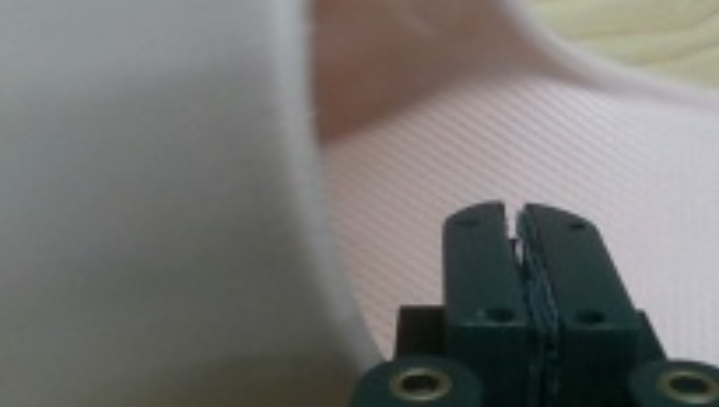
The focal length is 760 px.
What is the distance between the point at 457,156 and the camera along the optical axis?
0.541 ft

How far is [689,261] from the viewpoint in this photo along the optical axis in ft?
0.50

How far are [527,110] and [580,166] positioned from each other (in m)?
0.02

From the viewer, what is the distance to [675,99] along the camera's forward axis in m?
0.18

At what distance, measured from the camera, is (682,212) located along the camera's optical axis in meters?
0.16

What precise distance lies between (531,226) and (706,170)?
0.07 m

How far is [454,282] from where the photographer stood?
9.3 cm

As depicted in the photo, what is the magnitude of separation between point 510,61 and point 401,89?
0.089ft

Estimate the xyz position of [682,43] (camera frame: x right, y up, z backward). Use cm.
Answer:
(8.3, 4.1, -19.1)

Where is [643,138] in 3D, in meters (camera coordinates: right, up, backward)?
(0.065, 0.015, -0.170)

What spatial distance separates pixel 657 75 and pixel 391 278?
0.09m

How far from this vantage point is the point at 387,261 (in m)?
0.15

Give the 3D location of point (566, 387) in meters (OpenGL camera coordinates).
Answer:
(0.023, -0.020, -0.081)

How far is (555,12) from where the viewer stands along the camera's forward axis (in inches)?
7.64

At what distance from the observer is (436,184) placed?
16.1cm

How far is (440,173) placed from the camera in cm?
16.3
